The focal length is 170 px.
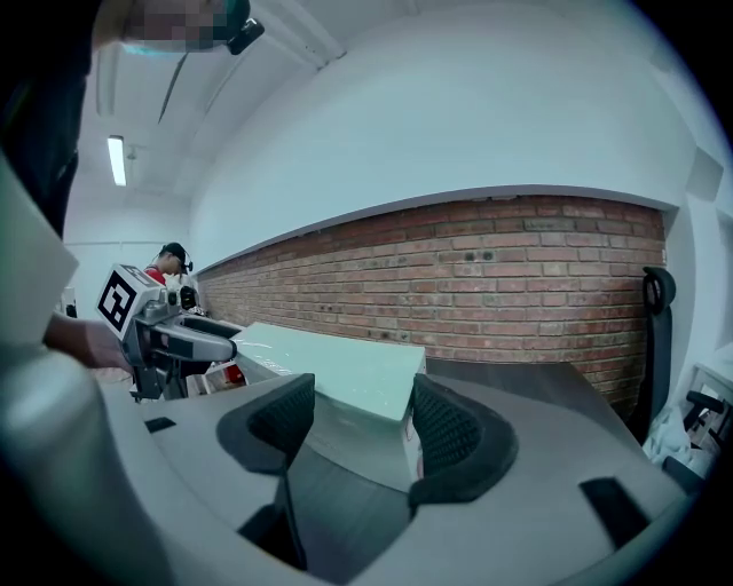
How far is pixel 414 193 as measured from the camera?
23.24 inches

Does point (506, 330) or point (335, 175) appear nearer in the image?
point (506, 330)

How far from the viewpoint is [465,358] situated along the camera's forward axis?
658mm

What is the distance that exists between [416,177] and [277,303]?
124.1 centimetres

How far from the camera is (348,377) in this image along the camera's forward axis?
9.9 centimetres

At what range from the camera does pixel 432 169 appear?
54.5 centimetres

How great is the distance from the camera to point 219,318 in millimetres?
2119

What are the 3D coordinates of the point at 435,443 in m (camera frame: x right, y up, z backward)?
(0.034, -0.072, -0.061)

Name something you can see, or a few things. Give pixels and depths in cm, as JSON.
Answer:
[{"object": "box", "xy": [343, 372], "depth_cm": 10.2}]

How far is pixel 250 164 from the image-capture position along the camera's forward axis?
1186 mm

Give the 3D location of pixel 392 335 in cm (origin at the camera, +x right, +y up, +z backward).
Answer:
(13.8, -23.1, -82.3)

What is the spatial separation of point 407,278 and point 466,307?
0.28m

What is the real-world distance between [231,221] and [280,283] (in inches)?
35.66

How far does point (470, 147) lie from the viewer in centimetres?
46.4

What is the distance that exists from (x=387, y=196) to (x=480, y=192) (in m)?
0.35

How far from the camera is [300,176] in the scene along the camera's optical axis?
34.23 inches

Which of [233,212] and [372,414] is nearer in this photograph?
[372,414]

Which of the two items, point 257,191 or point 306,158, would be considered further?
point 257,191
